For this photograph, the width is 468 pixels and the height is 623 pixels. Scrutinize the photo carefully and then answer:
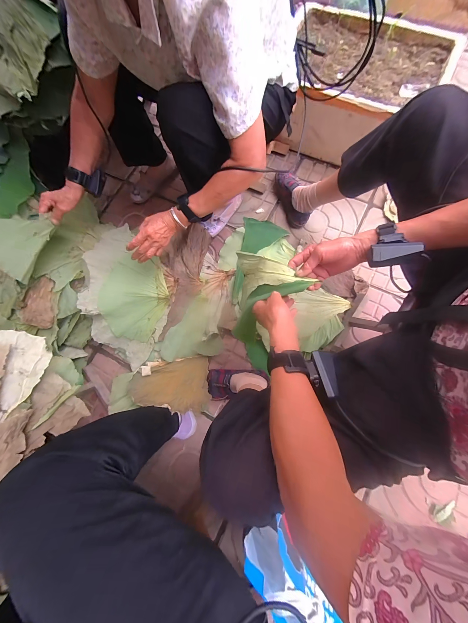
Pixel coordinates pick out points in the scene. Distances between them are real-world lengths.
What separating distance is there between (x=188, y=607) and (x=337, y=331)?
0.633 metres

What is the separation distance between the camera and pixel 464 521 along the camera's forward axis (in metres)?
0.558

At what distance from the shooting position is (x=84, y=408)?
0.504 m

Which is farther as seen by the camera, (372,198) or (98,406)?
(372,198)

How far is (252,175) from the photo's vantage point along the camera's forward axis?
0.479 m

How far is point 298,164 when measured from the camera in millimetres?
869

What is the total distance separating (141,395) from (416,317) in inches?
25.24

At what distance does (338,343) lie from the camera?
70.3 centimetres

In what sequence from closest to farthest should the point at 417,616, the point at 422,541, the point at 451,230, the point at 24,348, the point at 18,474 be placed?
the point at 417,616, the point at 422,541, the point at 18,474, the point at 451,230, the point at 24,348

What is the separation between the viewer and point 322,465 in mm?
205

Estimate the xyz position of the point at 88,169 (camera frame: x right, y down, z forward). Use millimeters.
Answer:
(-409, -400, 618)

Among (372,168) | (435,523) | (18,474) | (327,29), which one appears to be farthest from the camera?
(327,29)

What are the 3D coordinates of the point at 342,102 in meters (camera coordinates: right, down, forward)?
(0.330, -0.634, 0.663)

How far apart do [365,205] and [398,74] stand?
0.390 meters

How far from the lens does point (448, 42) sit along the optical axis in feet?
2.294

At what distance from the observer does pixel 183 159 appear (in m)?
0.485

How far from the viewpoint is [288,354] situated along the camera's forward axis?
303 millimetres

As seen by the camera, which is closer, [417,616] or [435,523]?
[417,616]

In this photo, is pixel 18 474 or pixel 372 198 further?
pixel 372 198

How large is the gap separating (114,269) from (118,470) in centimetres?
58.7

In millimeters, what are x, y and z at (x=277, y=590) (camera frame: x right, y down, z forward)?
(69, 447, 351)

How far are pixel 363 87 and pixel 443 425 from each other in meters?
0.966

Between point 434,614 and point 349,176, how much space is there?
66.9 cm
